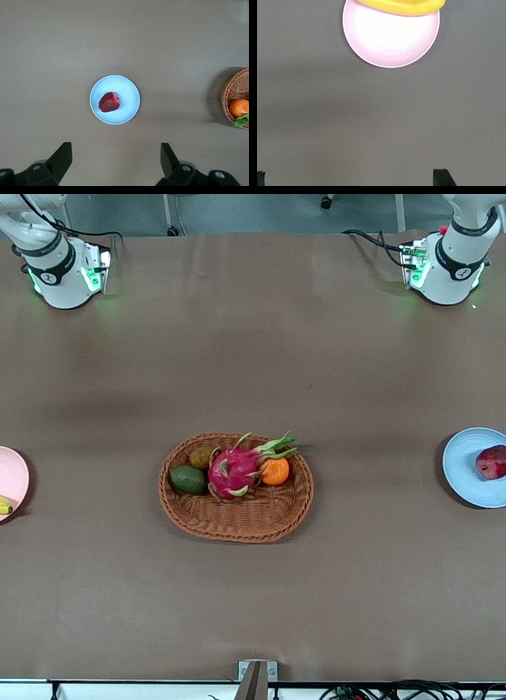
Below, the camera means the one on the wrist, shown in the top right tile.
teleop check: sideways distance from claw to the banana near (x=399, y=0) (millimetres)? 76 millimetres right
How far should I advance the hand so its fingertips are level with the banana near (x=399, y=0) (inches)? 16.2 inches
